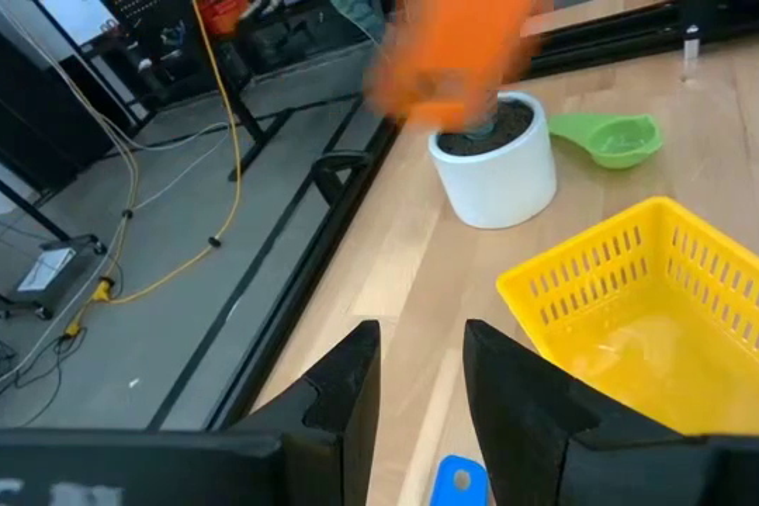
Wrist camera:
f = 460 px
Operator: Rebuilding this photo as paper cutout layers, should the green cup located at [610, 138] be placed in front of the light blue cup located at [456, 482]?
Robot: no
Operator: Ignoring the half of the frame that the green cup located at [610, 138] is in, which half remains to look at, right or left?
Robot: left
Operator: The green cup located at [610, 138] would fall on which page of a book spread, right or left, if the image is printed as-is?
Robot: right
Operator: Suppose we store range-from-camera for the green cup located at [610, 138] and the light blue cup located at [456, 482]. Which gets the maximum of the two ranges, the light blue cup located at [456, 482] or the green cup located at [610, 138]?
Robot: the green cup
